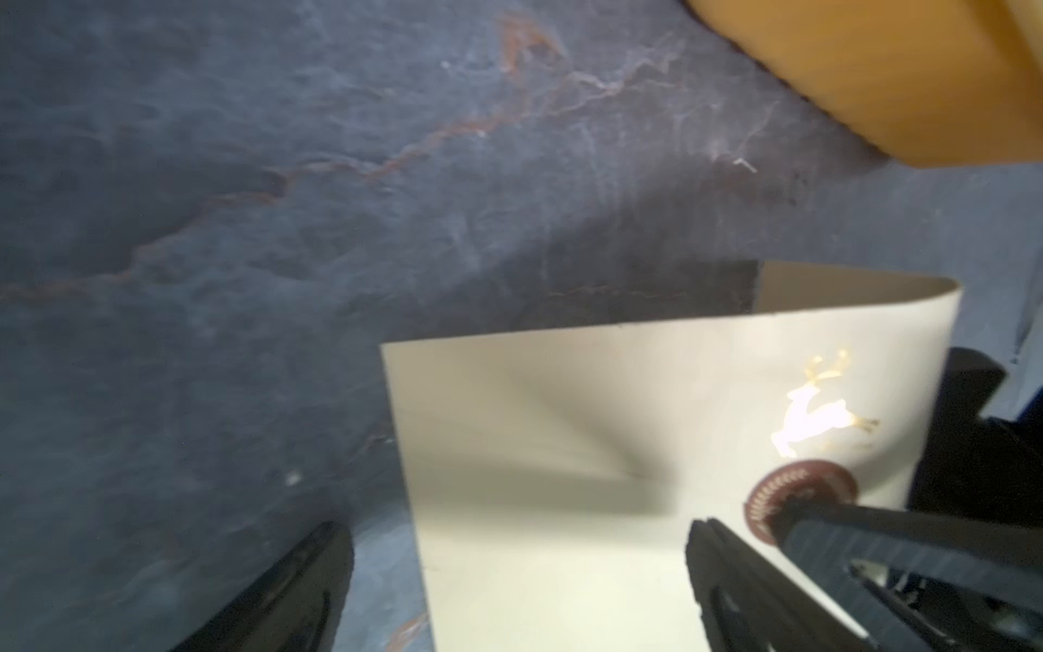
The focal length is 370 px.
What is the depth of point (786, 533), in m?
0.107
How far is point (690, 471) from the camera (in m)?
0.106
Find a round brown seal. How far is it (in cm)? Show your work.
Location: (809, 478)
Edges: (746, 523), (845, 469)
Span in pixels = √((845 - 746)² + (523 - 469)²) = 113 px
Real span ≈ 3.2 cm
Distance from the camera = focal length × real span / span in pixels = 370 × 3.2 / 113 = 10.5 cm
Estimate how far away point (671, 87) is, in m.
0.117
